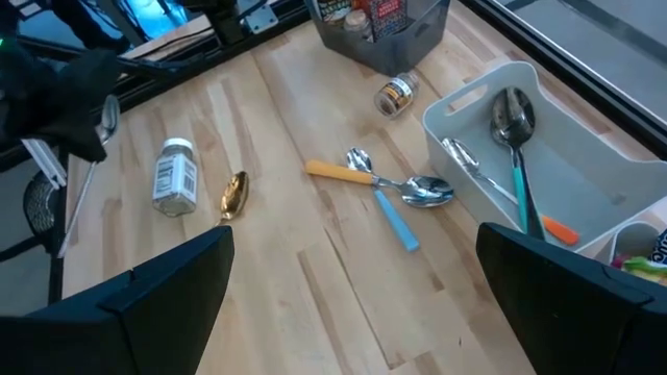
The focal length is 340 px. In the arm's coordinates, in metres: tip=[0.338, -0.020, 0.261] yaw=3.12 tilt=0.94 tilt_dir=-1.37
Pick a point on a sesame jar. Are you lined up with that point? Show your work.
Sesame jar: pixel (175, 174)
Going straight down, the gripper lands at: (422, 343)
Offset right in the image ≈ -0.296 m
Offset up in the image ≈ 0.213 m
Image right, in the arm's axes = (cos(yaw), sin(yaw)) = (cos(3.12), sin(3.12)) = (-1.000, 0.022)
Image up, in the arm's axes = (-sin(yaw), cos(yaw)) = (-0.022, -1.000)
Move = offset right · image right + offset up · image up = -0.296 · (-1.000, 0.022) + 0.213 · (-0.022, -1.000) = (0.291, -0.220) m
Target = tip + move = (0.338, -0.020) + (0.291, -0.220) = (0.629, -0.240) m
Distance to move = √(0.291² + (-0.220)²) = 0.365 m
Lined up (within 0.02 m)? 0.365 ≥ 0.02, so no
